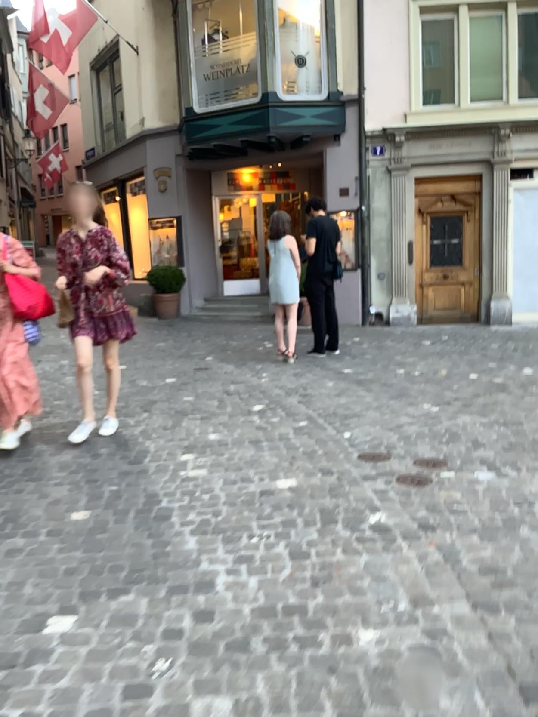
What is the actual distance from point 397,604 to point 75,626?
1.13 metres

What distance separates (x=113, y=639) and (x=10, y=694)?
37cm

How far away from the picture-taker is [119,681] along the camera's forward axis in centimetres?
206

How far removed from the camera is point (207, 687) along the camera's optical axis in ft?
6.63

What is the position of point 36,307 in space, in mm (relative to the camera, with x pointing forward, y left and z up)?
(4640, 1566, 345)

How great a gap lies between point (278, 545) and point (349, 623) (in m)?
0.69

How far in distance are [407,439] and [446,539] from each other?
1.48m

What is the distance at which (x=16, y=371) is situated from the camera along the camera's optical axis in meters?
4.52

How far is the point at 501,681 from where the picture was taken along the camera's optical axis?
2027 millimetres

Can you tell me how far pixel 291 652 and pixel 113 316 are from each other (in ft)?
10.0

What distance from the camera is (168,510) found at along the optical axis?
3.44m

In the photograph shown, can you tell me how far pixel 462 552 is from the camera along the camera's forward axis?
2.88 m

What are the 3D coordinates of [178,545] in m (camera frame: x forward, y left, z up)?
(3.03, 0.40, -0.82)

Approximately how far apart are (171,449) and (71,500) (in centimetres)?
99

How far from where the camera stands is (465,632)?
2281 millimetres

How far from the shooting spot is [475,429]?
4.55 m

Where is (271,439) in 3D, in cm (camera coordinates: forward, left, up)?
(460, -2, -54)

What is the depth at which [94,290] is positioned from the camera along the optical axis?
15.6 ft
